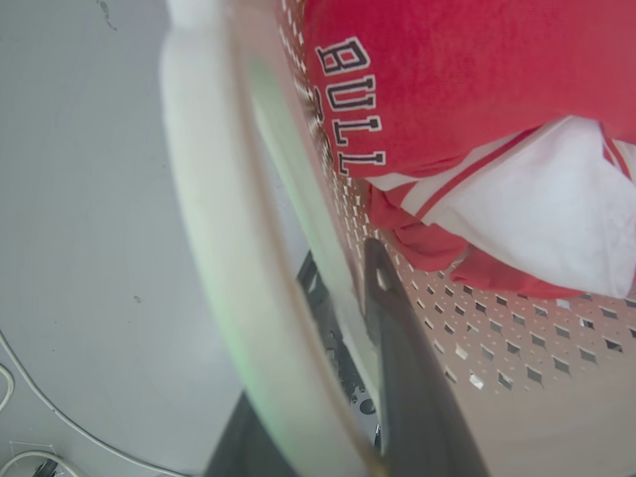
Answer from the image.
Prompt: How far does pixel (163, 303) lie from the point of view of this shot? A rough figure will do.
Response: Pixel (163, 303) sits about 50cm away.

Prompt: How far does pixel (147, 92) lie from the point of view of this shot? A rough figure will do.
Response: Pixel (147, 92) sits about 42cm away.

Prompt: How far does pixel (45, 351) lie from the point of view of this shot? A rough figure will do.
Response: Pixel (45, 351) sits about 54cm away.

Prompt: How far does pixel (127, 355) lie from the point of view of this shot? A rough figure will do.
Response: Pixel (127, 355) sits about 53cm away.

